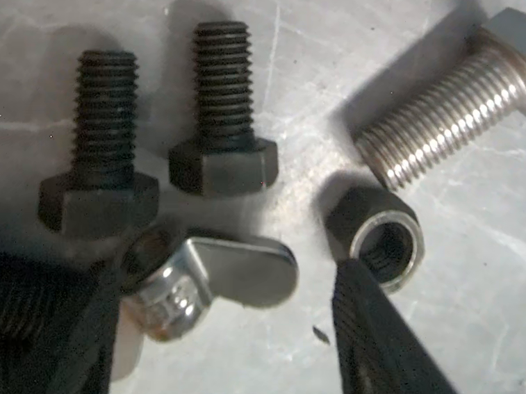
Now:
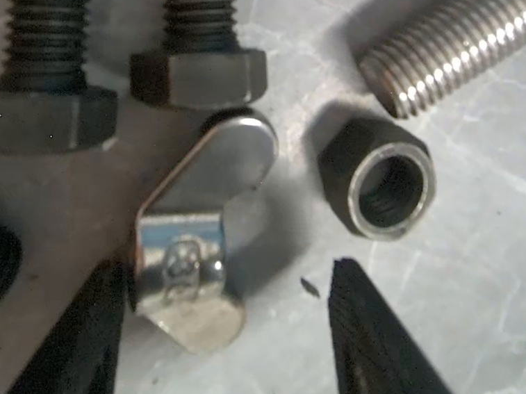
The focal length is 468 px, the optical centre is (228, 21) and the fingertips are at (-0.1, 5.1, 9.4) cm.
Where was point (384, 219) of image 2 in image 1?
[381, 276]
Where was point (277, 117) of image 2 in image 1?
[288, 189]
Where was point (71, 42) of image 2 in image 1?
[125, 145]
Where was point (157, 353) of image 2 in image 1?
out of view
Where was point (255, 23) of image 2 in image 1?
[267, 112]
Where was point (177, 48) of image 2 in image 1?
[207, 147]
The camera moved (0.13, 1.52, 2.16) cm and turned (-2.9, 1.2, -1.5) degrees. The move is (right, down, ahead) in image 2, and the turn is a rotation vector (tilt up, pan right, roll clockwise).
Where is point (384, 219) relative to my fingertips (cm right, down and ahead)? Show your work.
Same point in image 1: (381, 276)
Lens distortion: small, but non-square pixels can throw off triangulation
Depth ≈ 9.9 cm
Right of the camera ≈ 3.3 cm
Down from the camera ≈ 3.9 cm
From the fingertips = (right, down, depth) - fingertips = (3.3, 3.9, 9.9) - (-0.1, 5.1, 9.4) = (3.4, -1.2, 0.5) cm
Between the fingers? maybe
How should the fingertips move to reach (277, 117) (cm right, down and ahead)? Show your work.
Same point in image 1: (288, 189)
Lens distortion: small, but non-square pixels can throw off triangulation
Depth ≈ 10.1 cm
Right of the camera ≈ 1.1 cm
Down from the camera ≈ 1.9 cm
From the fingertips = (right, down, depth) - fingertips = (1.1, 1.9, 10.1) - (-0.1, 5.1, 9.4) = (1.2, -3.2, 0.7) cm
Between the fingers? no
